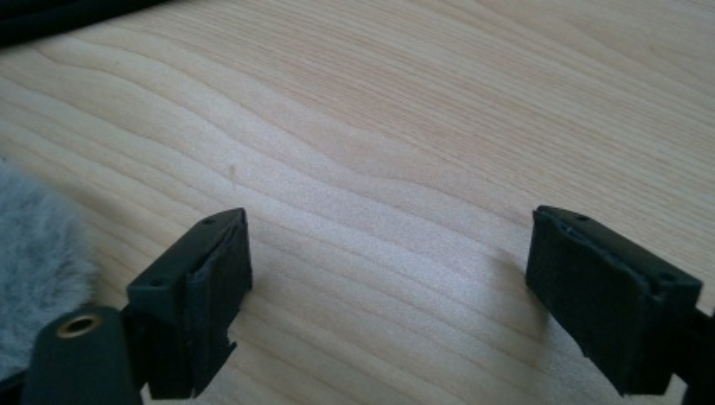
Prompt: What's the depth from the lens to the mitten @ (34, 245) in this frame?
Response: 9.0 cm

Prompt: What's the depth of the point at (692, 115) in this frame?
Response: 13.5 cm

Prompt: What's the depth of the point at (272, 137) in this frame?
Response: 12.8 cm

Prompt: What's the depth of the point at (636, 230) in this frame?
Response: 11.2 cm

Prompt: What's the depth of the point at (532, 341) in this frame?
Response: 9.6 cm

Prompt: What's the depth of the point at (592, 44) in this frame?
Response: 15.3 cm

